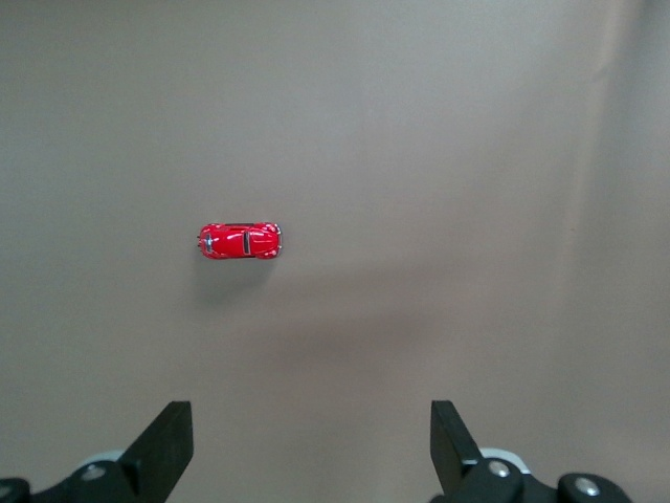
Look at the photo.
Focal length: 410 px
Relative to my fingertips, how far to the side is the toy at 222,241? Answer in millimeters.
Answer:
left by 134
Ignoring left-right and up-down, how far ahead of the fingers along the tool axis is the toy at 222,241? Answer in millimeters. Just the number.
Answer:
345
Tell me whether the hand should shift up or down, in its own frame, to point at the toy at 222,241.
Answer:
up
